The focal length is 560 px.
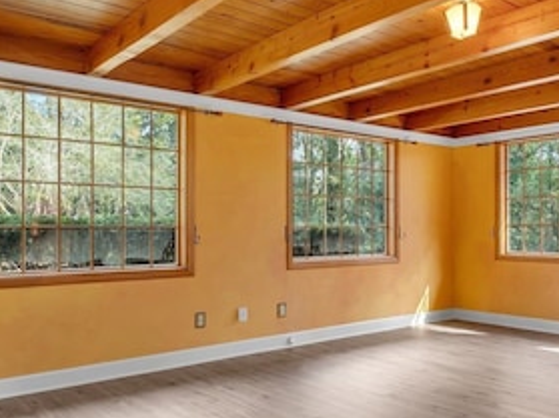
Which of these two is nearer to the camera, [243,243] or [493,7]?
[493,7]

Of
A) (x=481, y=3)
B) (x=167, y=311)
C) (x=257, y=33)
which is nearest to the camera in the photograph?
(x=481, y=3)

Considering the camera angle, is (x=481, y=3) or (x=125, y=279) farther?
(x=125, y=279)

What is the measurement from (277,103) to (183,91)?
921 millimetres

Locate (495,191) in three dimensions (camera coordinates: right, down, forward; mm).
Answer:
(2595, -216, 6303)

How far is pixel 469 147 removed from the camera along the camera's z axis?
6.64 metres

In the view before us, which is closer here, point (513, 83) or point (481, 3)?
point (481, 3)

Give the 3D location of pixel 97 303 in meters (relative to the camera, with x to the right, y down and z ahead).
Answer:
(-1.32, 0.72, 4.54)

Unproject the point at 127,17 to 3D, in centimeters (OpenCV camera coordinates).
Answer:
(-92, -122, 383)

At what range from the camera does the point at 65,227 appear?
451 cm

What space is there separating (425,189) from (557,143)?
162 cm

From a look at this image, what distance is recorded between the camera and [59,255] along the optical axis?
4.49 m

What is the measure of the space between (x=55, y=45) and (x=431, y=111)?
12.1 ft

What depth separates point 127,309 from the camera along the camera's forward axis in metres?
4.65

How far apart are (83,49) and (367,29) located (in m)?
2.38

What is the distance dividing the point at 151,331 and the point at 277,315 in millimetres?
1174

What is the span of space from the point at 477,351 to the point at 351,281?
1.53 m

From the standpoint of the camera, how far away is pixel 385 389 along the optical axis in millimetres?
3906

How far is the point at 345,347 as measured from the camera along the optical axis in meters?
5.32

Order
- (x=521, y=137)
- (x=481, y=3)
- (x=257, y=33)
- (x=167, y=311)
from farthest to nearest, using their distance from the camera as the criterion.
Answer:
(x=521, y=137) > (x=167, y=311) > (x=257, y=33) > (x=481, y=3)

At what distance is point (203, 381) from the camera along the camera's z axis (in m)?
4.37

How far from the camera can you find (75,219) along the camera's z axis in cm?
456

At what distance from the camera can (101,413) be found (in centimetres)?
374
